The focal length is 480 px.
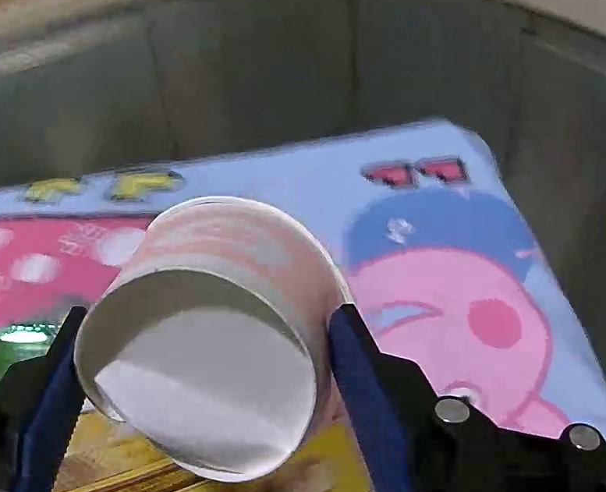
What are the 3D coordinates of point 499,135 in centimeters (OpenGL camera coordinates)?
(28.5, 14.8, -63.0)

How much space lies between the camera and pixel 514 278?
0.282m

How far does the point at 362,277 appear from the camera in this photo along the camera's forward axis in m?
0.295

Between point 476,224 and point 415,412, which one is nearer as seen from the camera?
point 415,412

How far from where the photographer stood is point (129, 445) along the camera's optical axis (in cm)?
17.9

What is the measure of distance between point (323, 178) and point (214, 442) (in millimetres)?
282

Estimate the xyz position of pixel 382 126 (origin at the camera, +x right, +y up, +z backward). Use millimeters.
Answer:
(156, 222, -887)

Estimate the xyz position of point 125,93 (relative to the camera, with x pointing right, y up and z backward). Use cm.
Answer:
(-27.6, 24.0, -69.3)

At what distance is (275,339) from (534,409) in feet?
0.626

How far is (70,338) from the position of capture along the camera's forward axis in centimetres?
9.7

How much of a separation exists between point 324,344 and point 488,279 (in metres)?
0.207

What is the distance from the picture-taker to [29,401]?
73mm

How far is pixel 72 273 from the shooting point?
307mm

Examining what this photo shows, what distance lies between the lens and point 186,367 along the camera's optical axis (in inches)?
4.01

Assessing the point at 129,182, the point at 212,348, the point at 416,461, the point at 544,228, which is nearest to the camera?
the point at 416,461

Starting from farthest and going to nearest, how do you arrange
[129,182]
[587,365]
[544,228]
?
[544,228], [129,182], [587,365]

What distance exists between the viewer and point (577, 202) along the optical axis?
544mm

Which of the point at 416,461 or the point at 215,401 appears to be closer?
the point at 416,461

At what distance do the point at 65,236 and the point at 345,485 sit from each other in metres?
0.277

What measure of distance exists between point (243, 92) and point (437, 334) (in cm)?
65.0

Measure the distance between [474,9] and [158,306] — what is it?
641mm

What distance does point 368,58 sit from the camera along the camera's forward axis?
2.753 feet
